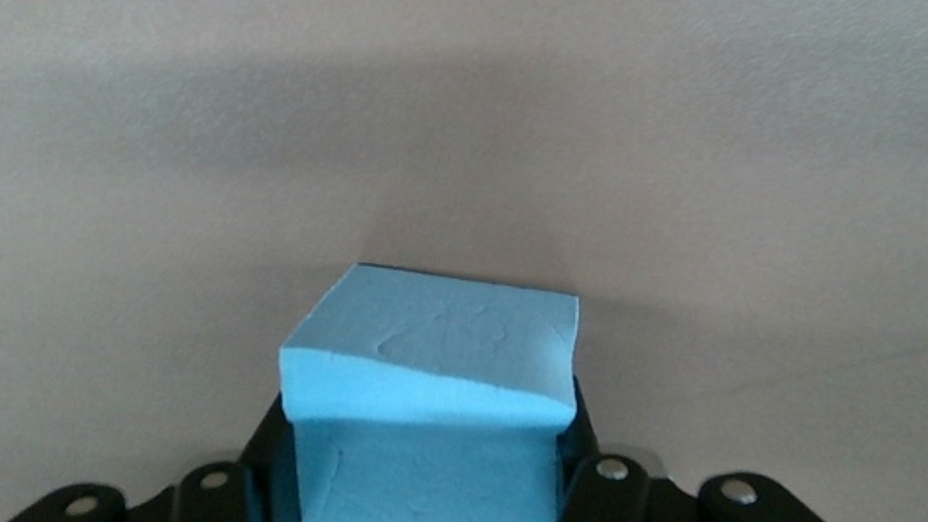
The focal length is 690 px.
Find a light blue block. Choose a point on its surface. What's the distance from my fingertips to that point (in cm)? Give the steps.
Where the fingertips would meet: pixel (430, 408), depth ≈ 16.4 cm
Light blue block: pixel (429, 402), depth ≈ 12.9 cm
Ahead = object depth - fingertip depth = 12.9 - 16.4 = -3.5 cm
Right of the fingertips ≈ 0.2 cm
Down from the fingertips ≈ -1.4 cm
Straight-line distance = √(ahead² + right² + down²) = √((-3.5)² + 0.2² + (-1.4)²) = 3.8 cm
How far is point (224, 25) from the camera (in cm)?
18.2
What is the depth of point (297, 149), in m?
0.184
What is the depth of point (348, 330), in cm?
14.0
